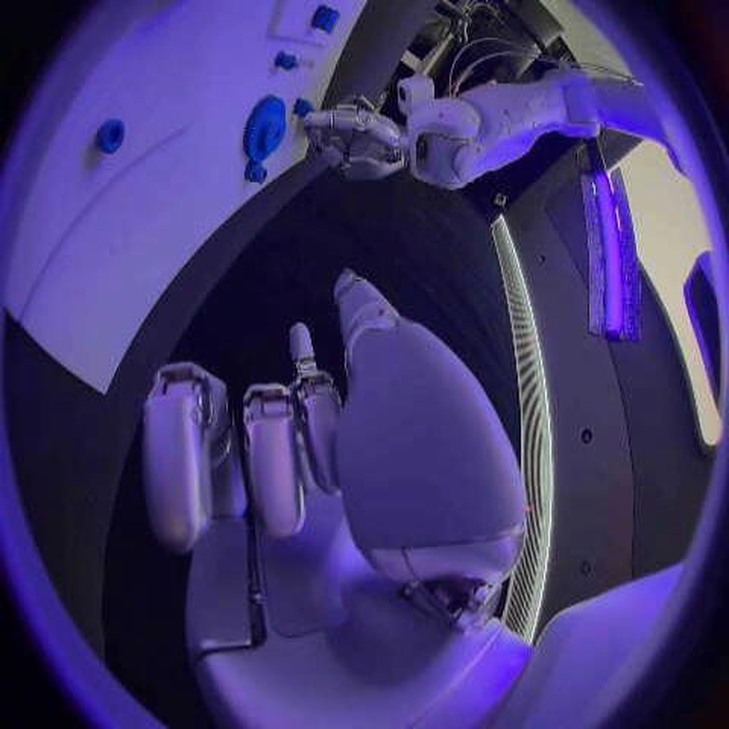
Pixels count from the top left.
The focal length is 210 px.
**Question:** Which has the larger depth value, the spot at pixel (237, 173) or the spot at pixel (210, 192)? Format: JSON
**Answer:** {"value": "spot at pixel (237, 173)"}

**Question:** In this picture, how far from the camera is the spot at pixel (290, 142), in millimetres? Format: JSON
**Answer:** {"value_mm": 216}

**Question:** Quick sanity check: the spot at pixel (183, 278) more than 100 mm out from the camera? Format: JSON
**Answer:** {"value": true}

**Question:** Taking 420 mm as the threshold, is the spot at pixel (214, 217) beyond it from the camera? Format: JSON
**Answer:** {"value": false}

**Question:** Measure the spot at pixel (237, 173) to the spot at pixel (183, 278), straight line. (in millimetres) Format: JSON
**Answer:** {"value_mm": 108}

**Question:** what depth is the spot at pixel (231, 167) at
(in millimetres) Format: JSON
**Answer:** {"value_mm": 147}

